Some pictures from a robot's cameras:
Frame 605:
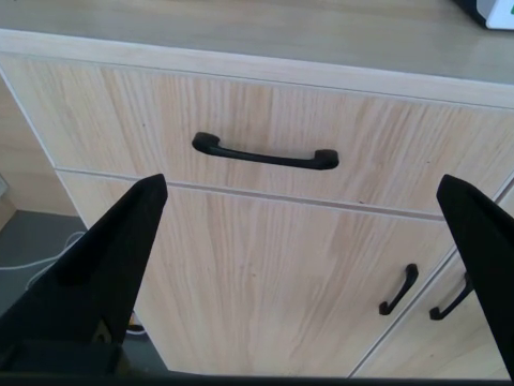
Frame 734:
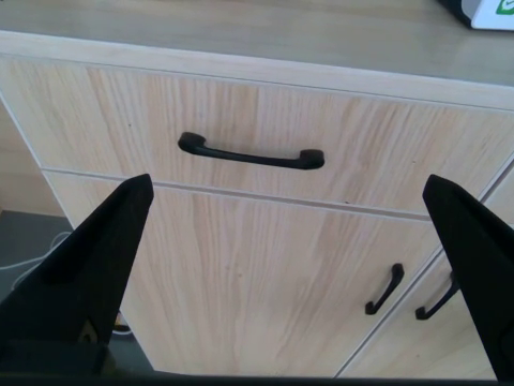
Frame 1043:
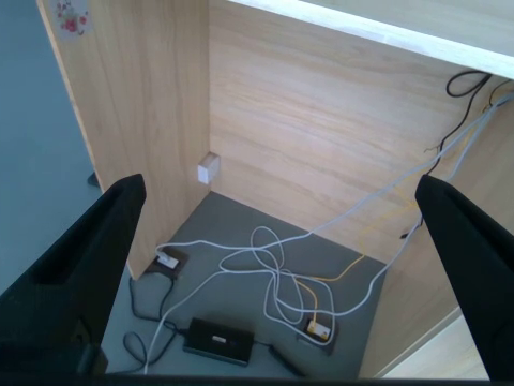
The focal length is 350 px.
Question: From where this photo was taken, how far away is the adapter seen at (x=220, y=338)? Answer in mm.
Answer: about 1018 millimetres

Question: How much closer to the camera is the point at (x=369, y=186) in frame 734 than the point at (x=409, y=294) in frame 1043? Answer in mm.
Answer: 550 millimetres

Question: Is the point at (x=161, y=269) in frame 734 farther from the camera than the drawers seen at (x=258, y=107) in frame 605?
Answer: yep

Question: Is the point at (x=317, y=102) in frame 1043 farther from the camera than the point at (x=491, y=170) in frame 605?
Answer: yep

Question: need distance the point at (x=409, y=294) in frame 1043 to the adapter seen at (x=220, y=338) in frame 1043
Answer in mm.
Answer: about 528 millimetres

